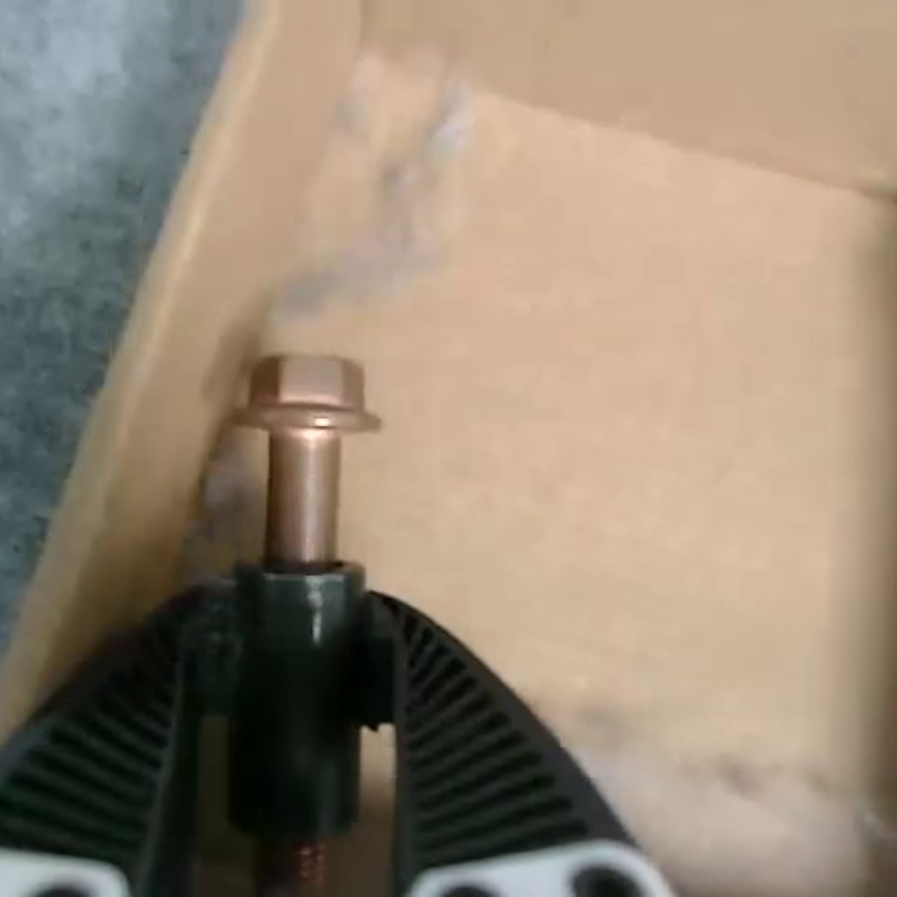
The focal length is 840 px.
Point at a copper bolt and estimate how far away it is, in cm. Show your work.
Position in the image: (305, 451)
Opposite edges: (307, 355), (307, 563)
Apparent size = 563 − 355 = 208 px
True size ≈ 2.9 cm
Distance from the camera = focal length × true size ÷ apparent size = 840 × 2.9 ÷ 208 = 11.7 cm
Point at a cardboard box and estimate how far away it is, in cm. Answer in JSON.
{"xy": [621, 469], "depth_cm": 16.9}
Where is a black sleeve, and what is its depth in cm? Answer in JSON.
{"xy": [290, 699], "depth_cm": 11.1}
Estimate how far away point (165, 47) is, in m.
0.191
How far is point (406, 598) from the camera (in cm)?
15.7
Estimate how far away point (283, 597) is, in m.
0.112
